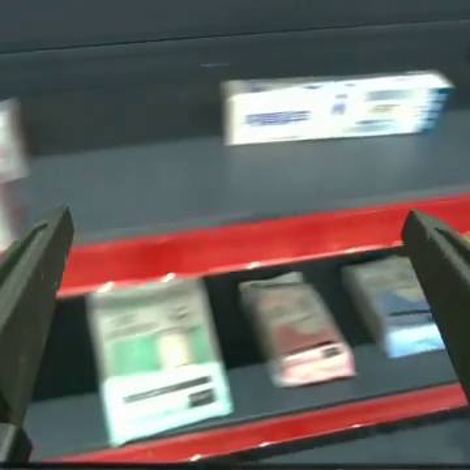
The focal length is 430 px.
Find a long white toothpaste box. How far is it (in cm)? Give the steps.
Pixel: (285, 110)
Edges: (225, 113), (445, 101)
Span in the image = sqrt((445 - 225)^2 + (113 - 101)^2) = 220 px
Real span ≈ 22.4 cm
Distance from the camera = focal length * real span / span in the image = 430 * 22.4 / 220 = 43.8 cm
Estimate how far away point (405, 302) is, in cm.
76.2
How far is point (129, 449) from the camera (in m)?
0.64
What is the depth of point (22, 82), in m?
0.56
